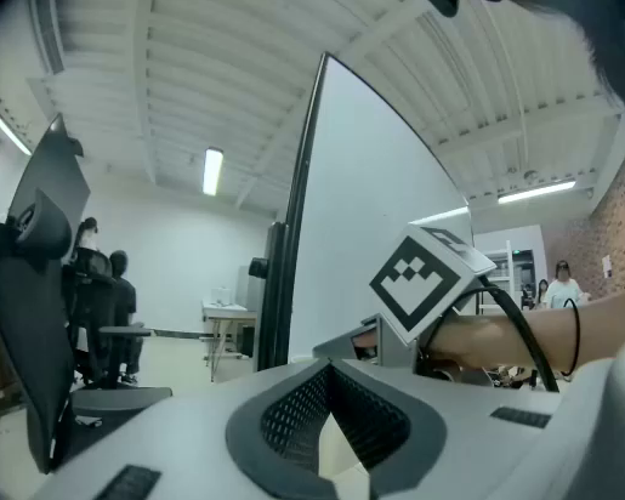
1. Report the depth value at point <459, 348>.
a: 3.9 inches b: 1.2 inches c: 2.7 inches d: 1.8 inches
a
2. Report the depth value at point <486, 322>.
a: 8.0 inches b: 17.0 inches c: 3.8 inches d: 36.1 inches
c
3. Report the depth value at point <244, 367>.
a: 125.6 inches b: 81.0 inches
b
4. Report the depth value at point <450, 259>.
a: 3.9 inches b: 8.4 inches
a
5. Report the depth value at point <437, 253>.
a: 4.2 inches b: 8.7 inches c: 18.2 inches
a
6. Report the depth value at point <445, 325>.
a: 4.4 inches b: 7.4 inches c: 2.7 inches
a
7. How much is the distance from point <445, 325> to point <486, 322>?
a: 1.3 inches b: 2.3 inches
a
